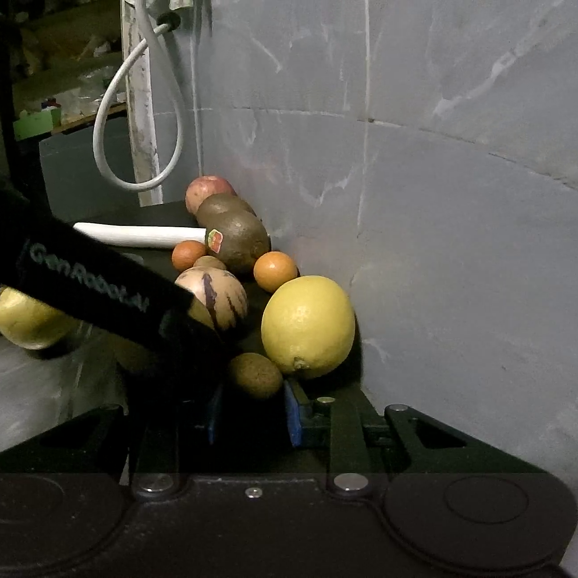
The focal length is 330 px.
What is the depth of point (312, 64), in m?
0.162
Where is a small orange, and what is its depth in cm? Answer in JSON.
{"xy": [276, 267], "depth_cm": 25.2}
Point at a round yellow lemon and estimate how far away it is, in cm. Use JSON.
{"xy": [308, 318], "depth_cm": 16.7}
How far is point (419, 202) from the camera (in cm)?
11.9
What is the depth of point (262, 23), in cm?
20.4
